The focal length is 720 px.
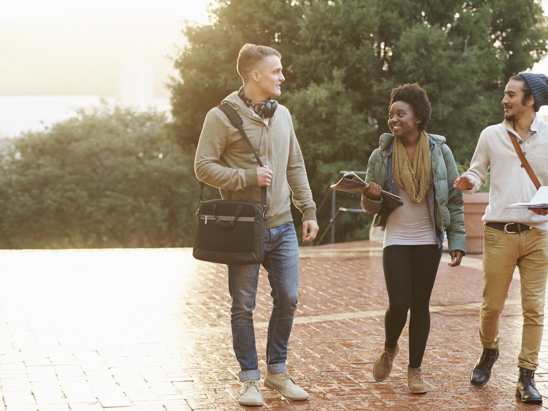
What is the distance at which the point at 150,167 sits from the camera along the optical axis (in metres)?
28.9

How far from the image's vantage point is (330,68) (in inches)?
746

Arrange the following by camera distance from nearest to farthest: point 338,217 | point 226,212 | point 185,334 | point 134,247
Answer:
point 226,212 → point 185,334 → point 338,217 → point 134,247

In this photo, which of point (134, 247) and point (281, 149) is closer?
point (281, 149)

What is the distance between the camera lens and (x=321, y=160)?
1913 cm

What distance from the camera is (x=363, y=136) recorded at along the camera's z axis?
18672 mm

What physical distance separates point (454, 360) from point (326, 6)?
47.8ft

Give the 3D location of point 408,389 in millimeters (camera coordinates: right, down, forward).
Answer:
(759, 1039, 4061)

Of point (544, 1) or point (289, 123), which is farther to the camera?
point (544, 1)

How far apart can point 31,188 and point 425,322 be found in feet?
89.3

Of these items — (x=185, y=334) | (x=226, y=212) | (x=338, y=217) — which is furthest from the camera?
(x=338, y=217)

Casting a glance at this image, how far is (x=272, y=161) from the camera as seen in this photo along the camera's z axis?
12.5 ft

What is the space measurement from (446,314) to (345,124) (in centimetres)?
1210

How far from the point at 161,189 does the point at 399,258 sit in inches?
1041

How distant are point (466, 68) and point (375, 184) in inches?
595

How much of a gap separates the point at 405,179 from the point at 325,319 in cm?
262

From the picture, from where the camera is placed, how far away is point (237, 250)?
3.65 metres

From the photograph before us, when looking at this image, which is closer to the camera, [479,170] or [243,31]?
[479,170]

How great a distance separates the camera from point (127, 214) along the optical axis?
28744mm

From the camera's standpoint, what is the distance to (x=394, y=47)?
18.3 meters

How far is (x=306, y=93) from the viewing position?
1789 centimetres

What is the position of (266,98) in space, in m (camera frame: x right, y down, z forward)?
(-0.04, -0.57, 3.81)

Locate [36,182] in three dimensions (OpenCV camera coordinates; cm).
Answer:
(-953, -92, 2896)
